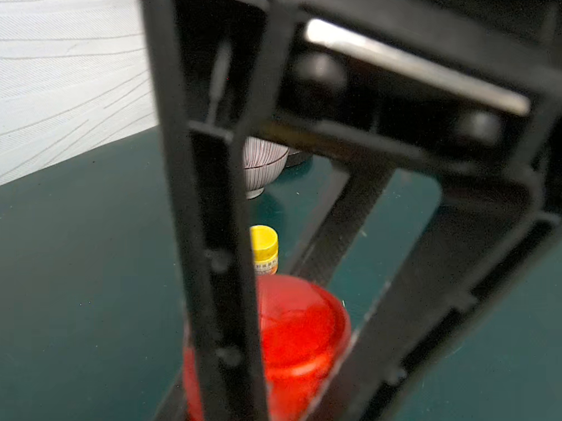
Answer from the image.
By my estimate, pixel (84, 396) is 25.9 cm from the camera.
The estimated depth of pixel (16, 220) from the camera is 41.2 cm.
The camera depth at pixel (22, 370) is 27.3 cm.
A straight line from pixel (82, 176) to pixel (16, 220) would be 9.6 cm long.
